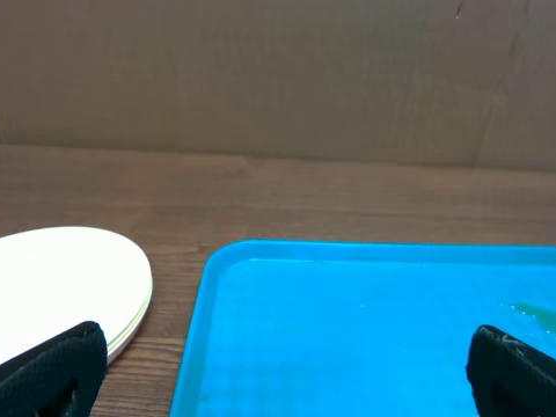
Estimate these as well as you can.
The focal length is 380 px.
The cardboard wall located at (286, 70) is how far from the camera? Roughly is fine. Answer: About 54 centimetres from the camera.
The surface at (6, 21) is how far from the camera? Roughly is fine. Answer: About 53 centimetres from the camera.
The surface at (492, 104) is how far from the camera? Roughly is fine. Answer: About 56 centimetres from the camera.
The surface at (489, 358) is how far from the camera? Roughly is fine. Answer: About 9 centimetres from the camera.
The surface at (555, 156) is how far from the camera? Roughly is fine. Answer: About 61 centimetres from the camera.
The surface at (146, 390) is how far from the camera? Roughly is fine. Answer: About 26 centimetres from the camera.
